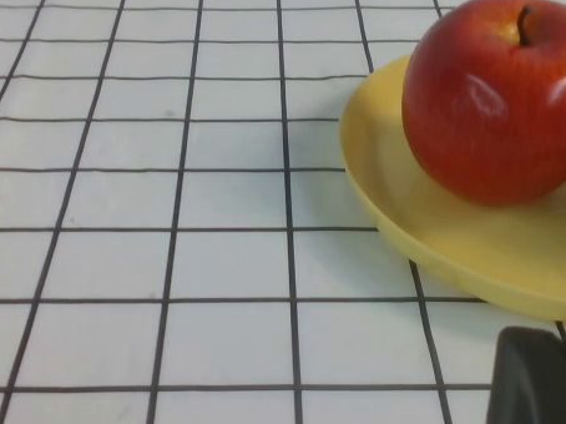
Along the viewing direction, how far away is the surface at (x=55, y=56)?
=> The camera is separated from the surface at (x=55, y=56) by 16.4 inches.
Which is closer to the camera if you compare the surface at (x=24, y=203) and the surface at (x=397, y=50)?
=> Measured from the camera, the closer of the surface at (x=24, y=203) and the surface at (x=397, y=50) is the surface at (x=24, y=203).
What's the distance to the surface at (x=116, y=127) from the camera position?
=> The surface at (x=116, y=127) sits 14.4 inches from the camera.
